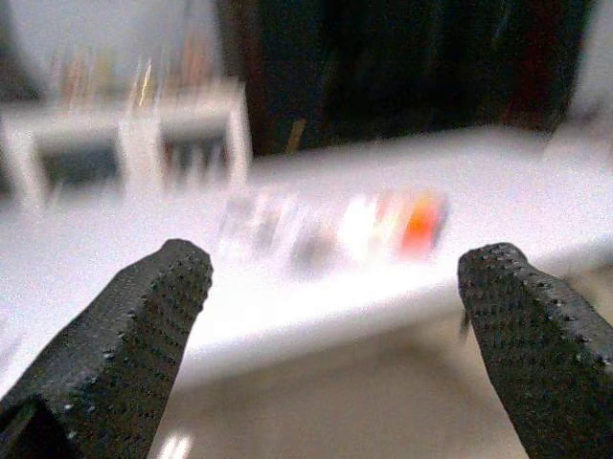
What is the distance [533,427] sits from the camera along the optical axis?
0.07 metres

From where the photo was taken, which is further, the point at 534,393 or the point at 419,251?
the point at 419,251

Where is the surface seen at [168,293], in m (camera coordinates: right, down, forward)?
(-0.028, 0.013, 0.078)

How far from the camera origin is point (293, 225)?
0.63m

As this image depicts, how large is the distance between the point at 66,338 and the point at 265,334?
327mm

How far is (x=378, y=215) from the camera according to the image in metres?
0.54

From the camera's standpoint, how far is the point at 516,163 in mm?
887

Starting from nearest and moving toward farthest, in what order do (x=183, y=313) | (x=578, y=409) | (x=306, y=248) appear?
(x=578, y=409) → (x=183, y=313) → (x=306, y=248)

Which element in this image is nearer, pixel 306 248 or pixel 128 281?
pixel 128 281

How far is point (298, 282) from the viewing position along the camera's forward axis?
460 mm

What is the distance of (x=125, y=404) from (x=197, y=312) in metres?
0.03

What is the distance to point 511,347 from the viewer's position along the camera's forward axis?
0.08 meters

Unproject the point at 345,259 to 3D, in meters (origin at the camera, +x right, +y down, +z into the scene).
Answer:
(0.051, 0.043, 0.507)

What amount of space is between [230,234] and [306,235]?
0.16 m

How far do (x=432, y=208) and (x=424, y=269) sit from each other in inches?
4.74

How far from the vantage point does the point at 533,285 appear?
75 millimetres

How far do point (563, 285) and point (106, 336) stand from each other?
0.275 feet

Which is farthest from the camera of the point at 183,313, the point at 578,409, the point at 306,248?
the point at 306,248

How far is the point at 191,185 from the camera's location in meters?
0.95

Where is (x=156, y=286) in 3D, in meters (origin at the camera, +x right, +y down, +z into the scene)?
(-0.029, 0.011, 0.073)

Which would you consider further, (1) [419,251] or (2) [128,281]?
(1) [419,251]

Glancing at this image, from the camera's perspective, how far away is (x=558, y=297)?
7.1 centimetres

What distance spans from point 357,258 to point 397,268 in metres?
0.06
